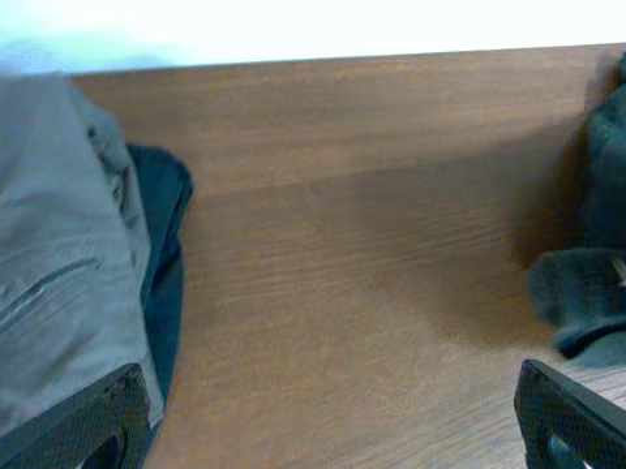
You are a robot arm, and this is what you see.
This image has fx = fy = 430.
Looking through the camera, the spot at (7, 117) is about 26.9 cm away.
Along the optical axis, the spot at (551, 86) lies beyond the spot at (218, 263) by 15.4 cm.
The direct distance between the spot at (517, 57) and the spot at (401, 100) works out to 19.2 cm.
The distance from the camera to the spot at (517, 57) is 53.2 cm.
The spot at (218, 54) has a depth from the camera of 43.8 cm.
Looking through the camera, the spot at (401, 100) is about 47.1 cm away.
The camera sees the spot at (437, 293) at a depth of 39.1 cm.
